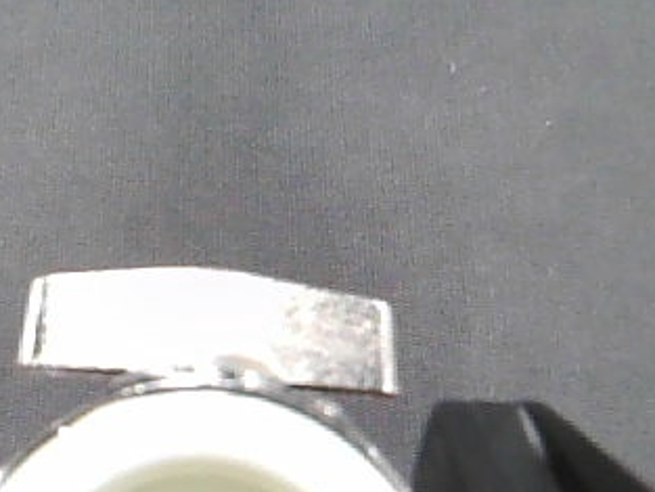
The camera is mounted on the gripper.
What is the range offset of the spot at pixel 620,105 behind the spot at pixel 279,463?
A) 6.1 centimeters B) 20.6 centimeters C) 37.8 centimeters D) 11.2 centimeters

C

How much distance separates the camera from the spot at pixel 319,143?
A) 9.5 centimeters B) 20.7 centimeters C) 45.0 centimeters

C

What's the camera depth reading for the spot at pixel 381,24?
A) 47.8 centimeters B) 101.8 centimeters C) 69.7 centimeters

A

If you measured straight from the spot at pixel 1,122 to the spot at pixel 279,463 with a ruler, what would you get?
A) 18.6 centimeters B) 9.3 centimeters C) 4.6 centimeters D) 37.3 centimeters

D

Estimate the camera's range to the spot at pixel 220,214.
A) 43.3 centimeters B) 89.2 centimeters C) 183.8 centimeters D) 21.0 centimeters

A

